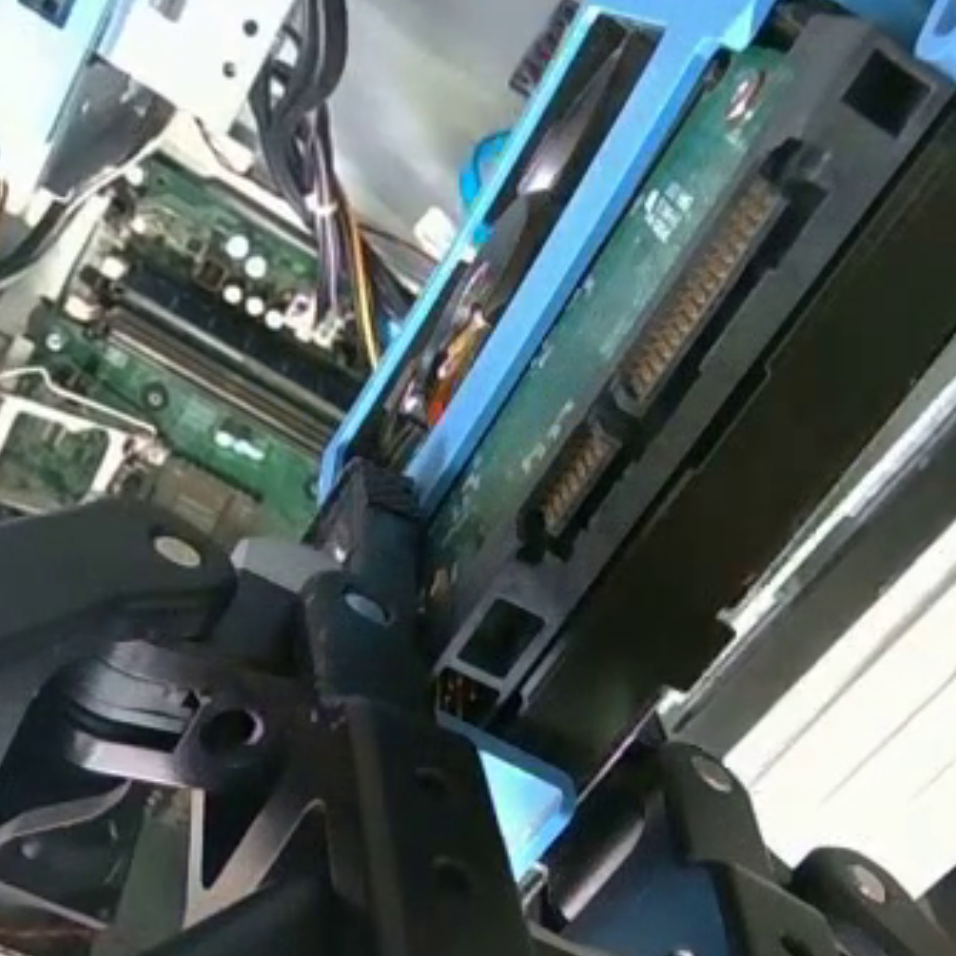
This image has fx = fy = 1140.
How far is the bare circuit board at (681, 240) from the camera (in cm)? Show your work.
Real size ≈ 5.0 cm
Endpoints: (502, 526), (789, 69)
Size in pixels = √((789 − 502)² + (526 − 69)²) = 540 px
Depth = focal length × real size ÷ size in pixels = 1140 × 5.0 ÷ 540 = 10.6 cm
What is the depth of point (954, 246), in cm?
9.8
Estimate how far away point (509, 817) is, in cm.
12.6
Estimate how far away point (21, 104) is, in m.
0.255
